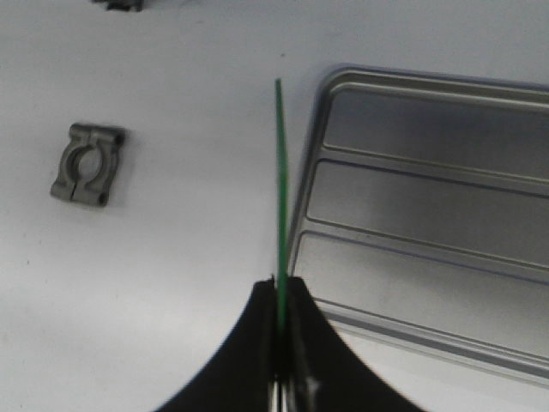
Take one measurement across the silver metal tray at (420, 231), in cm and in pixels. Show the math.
True size ≈ 14.8 cm
Edges: (415, 347), (444, 78)
Size in pixels = √((444 − 415)² + (347 − 78)²) = 271 px
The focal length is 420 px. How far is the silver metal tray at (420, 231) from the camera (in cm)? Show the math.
Depth = focal length × true size / size in pixels = 420 × 14.8 / 271 = 22.9 cm
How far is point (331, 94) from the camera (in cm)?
25.6
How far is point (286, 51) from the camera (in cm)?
27.1
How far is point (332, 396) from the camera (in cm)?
6.4
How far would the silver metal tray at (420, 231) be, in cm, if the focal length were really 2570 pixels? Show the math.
Depth = focal length × true size / size in pixels = 2570 × 14.8 / 271 = 140.4 cm
